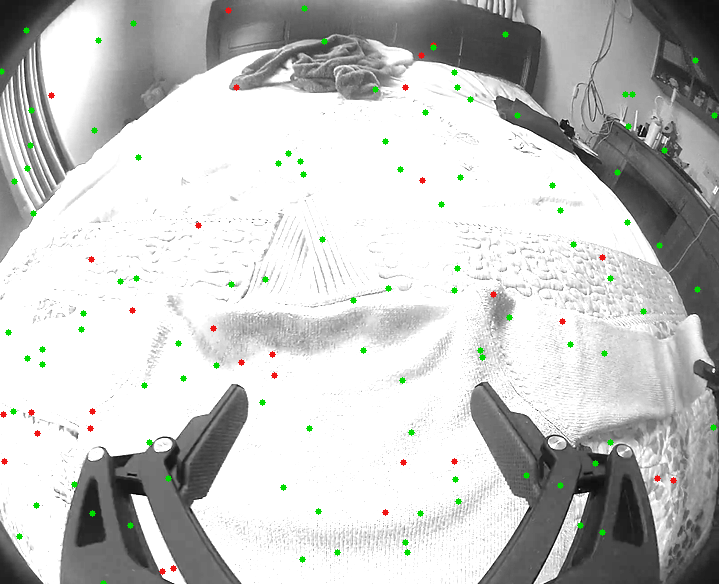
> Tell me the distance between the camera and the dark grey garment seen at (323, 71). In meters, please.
Its depth is about 0.665 meters.
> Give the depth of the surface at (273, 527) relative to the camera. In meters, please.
I'd say 0.136 meters.
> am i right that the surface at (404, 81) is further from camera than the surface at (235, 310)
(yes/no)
Yes
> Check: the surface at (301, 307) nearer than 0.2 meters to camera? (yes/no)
No
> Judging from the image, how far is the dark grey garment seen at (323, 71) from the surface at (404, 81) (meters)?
Around 0.346 meters.
